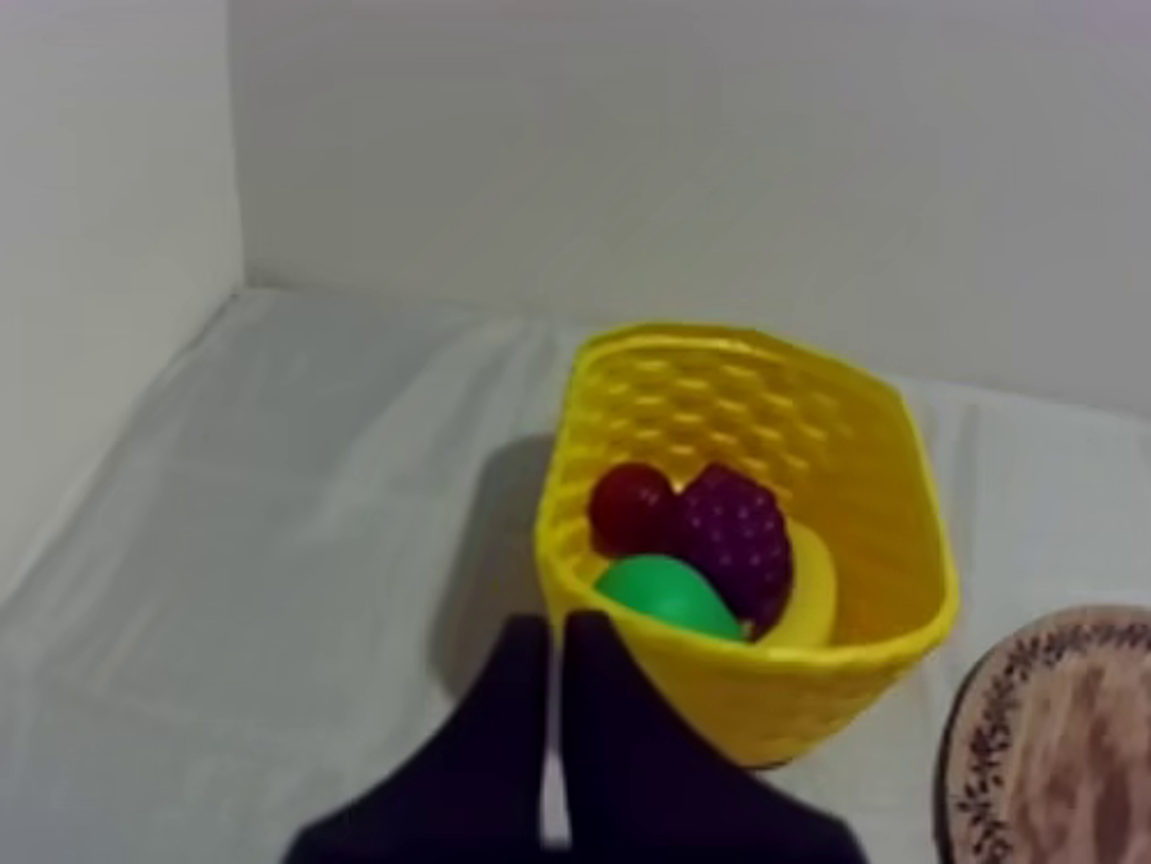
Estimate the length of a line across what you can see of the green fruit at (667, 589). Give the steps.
Real span: about 6.3 cm
Opposite edges: (611, 568), (731, 614)
Span in pixels = sqrt((731 - 611)^2 + (614 - 568)^2) = 129 px
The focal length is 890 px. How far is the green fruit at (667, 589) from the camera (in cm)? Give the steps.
Depth = focal length * real span / span in pixels = 890 * 6.3 / 129 = 43.5 cm
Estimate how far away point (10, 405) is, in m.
0.450
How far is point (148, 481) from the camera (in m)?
0.553
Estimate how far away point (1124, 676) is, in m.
0.444
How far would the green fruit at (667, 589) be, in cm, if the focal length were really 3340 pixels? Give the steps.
Depth = focal length * real span / span in pixels = 3340 * 6.3 / 129 = 163.1 cm
